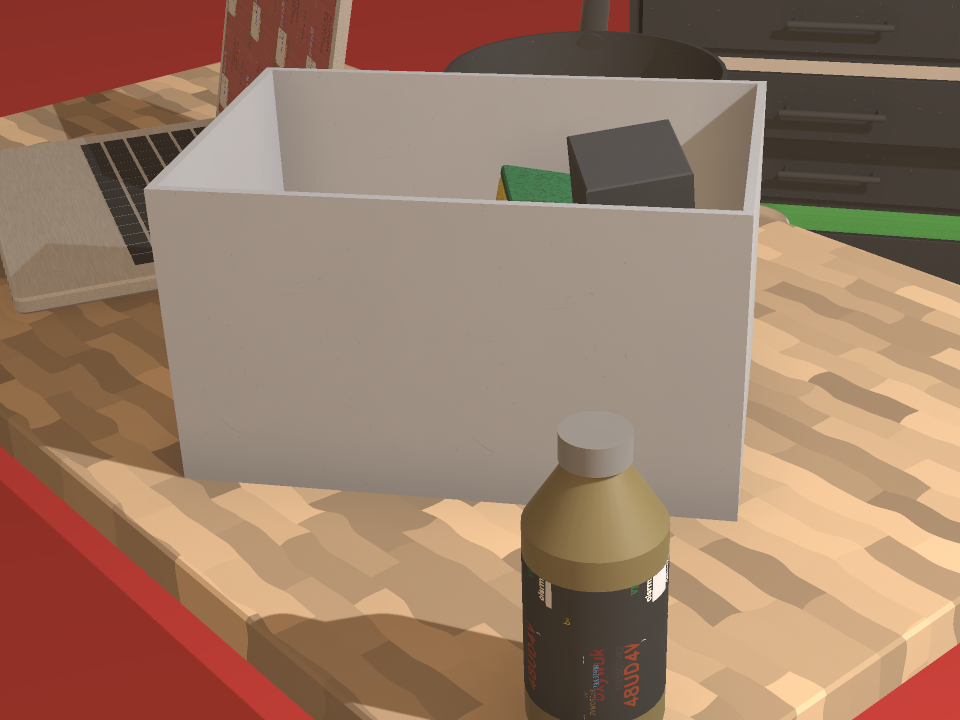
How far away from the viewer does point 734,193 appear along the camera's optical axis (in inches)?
36.49

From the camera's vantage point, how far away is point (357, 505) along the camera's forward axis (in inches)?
32.61

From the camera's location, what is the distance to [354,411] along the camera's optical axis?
2.679ft

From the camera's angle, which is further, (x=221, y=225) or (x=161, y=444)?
(x=161, y=444)

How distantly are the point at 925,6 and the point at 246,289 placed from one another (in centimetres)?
182.1

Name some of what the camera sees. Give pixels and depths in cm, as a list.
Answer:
- bottle (595, 581): 61.3 cm

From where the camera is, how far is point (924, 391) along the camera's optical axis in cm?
91.7

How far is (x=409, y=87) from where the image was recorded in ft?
3.066

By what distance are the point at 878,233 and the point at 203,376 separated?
204.0 cm

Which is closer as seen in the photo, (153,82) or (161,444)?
(161,444)

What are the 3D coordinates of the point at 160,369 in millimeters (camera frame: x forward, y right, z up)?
(972, -199, -6)

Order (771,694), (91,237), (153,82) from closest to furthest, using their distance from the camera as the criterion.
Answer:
(771,694) < (91,237) < (153,82)

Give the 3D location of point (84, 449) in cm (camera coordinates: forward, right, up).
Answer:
(88.9, -22.5, -5.1)

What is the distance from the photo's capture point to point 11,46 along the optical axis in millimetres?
4408

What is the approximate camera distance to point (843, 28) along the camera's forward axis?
93.30 inches

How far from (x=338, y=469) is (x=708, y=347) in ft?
0.695

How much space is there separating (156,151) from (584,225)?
2.093 feet

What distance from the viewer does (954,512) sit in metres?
0.804
